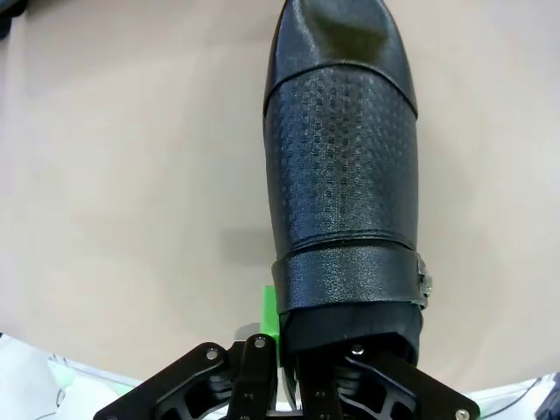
What distance is there between the point at (x=42, y=206) and the point at (x=332, y=24)? (Unit: inches)
Measured point to point, the point at (x=42, y=206) and the point at (x=332, y=24) are 10 inches apart.

Can you estimate how far the point at (x=73, y=85) is from the point at (x=523, y=307)? (Unit: inches)
The estimated distance from the point at (x=73, y=85) to the point at (x=523, y=307) is 16 inches.

How far does the point at (x=115, y=164) lie from the point of view of this shot? (Unit: inches)
The point at (x=115, y=164) lies at roughly 8 inches from the camera.

Compute the depth of the point at (x=85, y=62) in camera coordinates. (Unit: inches)
Looking through the camera, the point at (x=85, y=62) is about 7 inches away.

What's the range from the camera to the point at (x=523, y=307)? (Unit: inches)
The depth at the point at (x=523, y=307) is 9 inches.

Need the farther of the point at (x=73, y=85) and the point at (x=42, y=206) from the camera.
For the point at (x=73, y=85) versus the point at (x=42, y=206), the deeper object is the point at (x=42, y=206).

